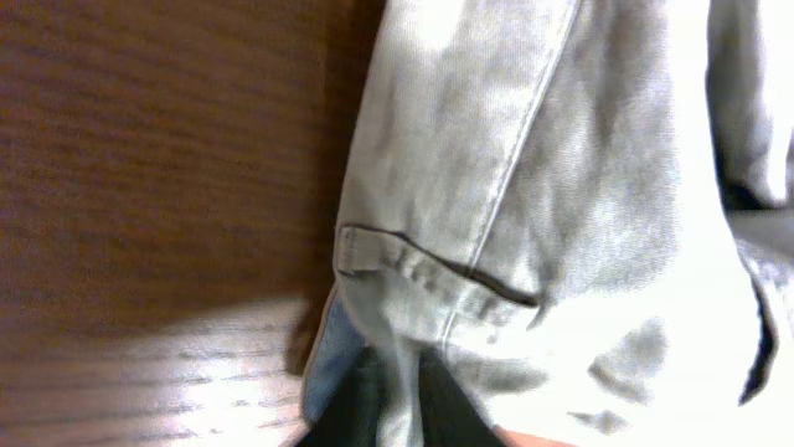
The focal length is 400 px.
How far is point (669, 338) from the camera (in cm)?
11.1
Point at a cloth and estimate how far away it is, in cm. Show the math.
Pixel: (541, 258)
Edge pixels: (338, 222), (727, 222)
Apparent size = 727 - 338 = 389 px
Actual size ≈ 10.3 cm
Distance from the camera = focal length · actual size / apparent size = 400 · 10.3 / 389 = 10.6 cm
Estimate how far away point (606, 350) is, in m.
0.114
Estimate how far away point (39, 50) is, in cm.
7.0
